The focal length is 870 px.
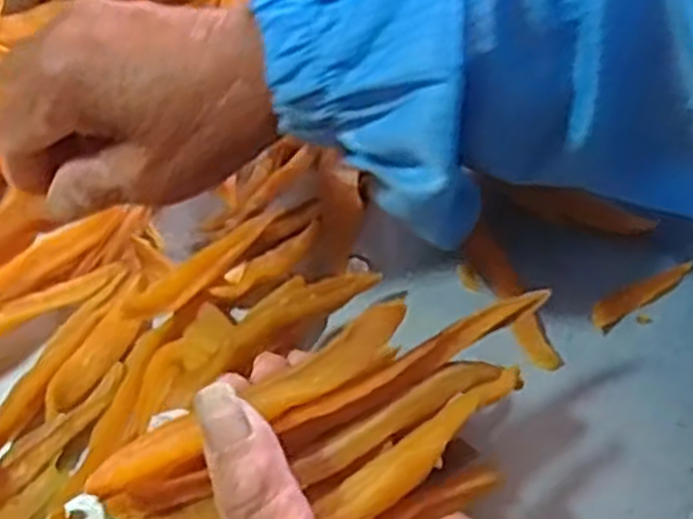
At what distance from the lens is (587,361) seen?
1.196ft

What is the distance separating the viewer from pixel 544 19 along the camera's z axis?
0.999 ft

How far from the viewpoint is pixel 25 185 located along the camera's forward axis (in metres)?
0.372

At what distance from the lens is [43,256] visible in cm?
41.3

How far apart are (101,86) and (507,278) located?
187 millimetres

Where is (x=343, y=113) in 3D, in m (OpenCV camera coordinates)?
(-0.001, -0.050, 0.307)

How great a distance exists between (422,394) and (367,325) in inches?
1.22

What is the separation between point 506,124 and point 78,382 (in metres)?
0.207

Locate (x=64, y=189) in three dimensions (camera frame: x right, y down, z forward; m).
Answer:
(-0.109, -0.027, 0.350)

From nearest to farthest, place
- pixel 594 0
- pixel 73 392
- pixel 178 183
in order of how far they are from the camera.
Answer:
1. pixel 594 0
2. pixel 178 183
3. pixel 73 392

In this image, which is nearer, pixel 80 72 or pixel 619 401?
pixel 80 72

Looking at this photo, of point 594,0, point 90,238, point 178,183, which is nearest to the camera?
point 594,0

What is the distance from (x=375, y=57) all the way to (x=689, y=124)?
13.1cm

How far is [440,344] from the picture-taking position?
11.94 inches

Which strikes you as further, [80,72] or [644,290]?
[644,290]

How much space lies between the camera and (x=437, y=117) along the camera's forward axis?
0.935ft

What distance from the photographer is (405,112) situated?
0.294 metres

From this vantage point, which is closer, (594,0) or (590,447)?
(594,0)

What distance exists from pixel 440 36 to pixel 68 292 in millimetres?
208

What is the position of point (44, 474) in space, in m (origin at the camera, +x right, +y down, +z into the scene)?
(-0.121, 0.087, 0.355)

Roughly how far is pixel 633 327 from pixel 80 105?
240 mm

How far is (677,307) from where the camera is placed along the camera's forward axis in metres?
0.375

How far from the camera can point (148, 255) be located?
15.80 inches
